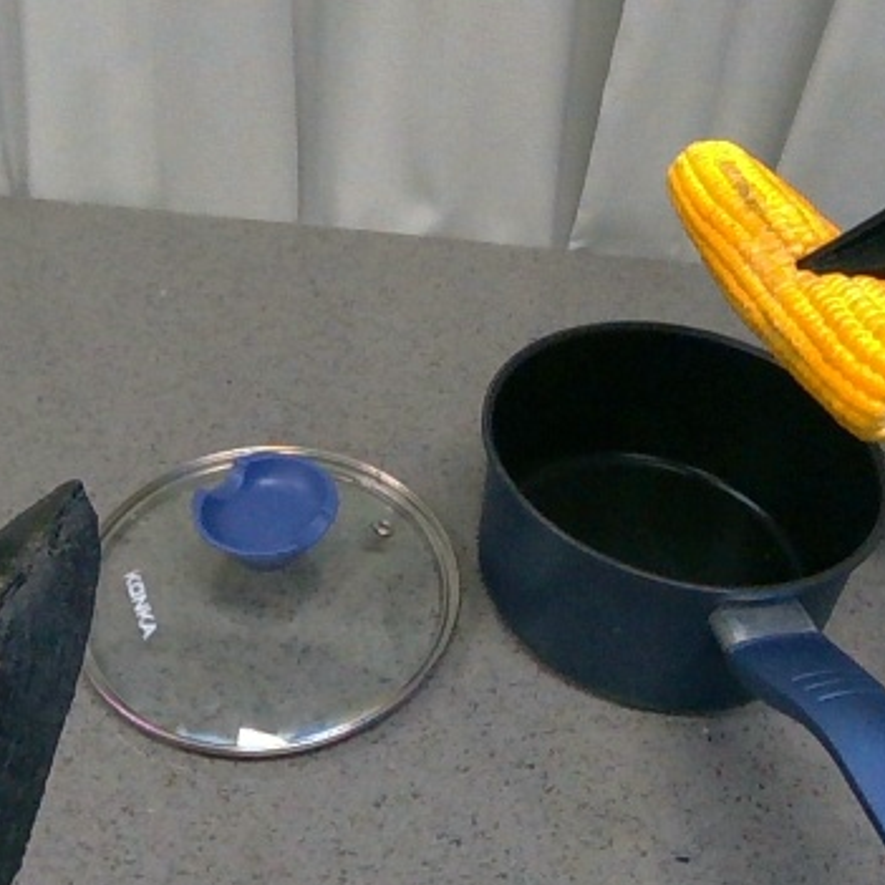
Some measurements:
To center on the corn, the arm must translate right.
The gap from the gripper tips to the pot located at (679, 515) is around 41.9 centimeters.
The approach depth from the fingertips to the corn is about 19.9 centimeters.
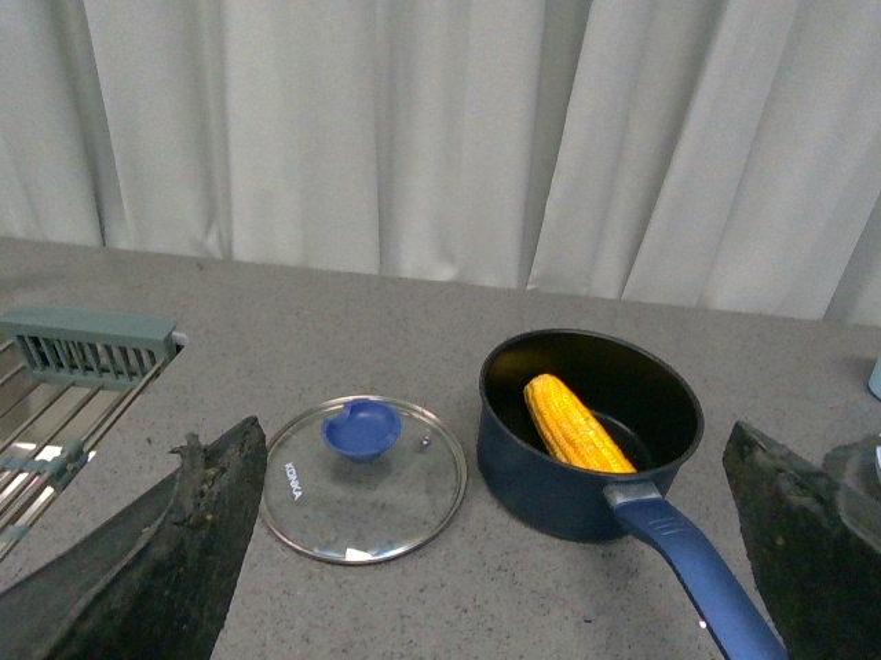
To center on the corn, the arm must translate right.
The gap from the gripper tips to the pot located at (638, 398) is around 41.5 centimeters.
The approach depth from the fingertips to the corn is about 24.3 centimeters.
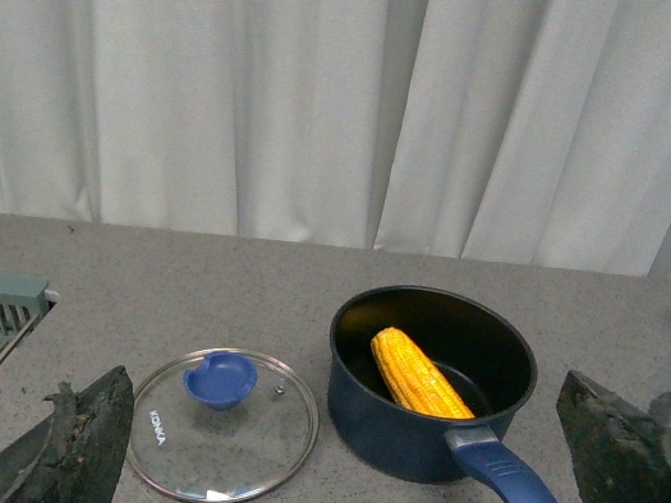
To center on the pot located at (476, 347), the arm must translate right.
The gap from the gripper tips to the corn is around 33.2 centimeters.
The approach depth from the fingertips to the pot is about 31.3 centimeters.
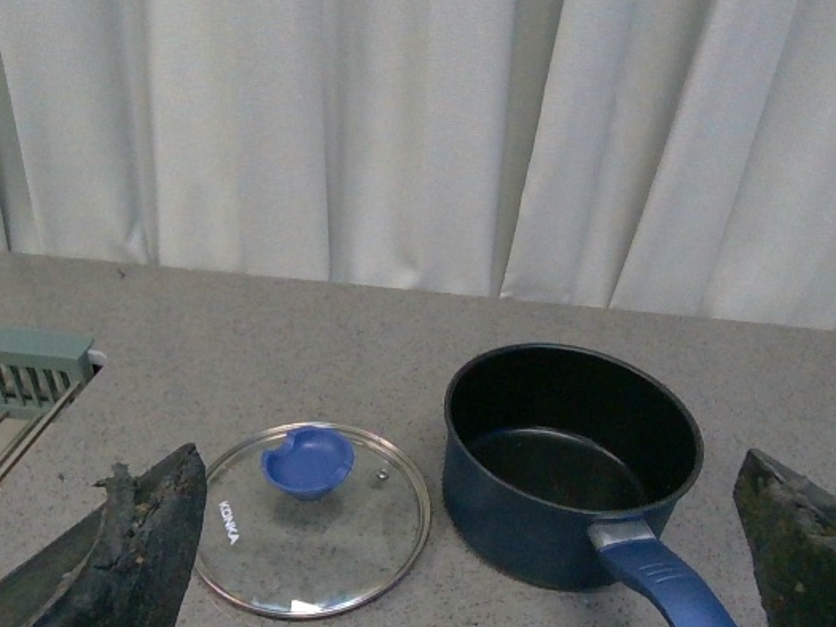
To center on the pot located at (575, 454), the arm must translate right.
The approach depth from the fingertips to the pot is about 32.0 centimeters.
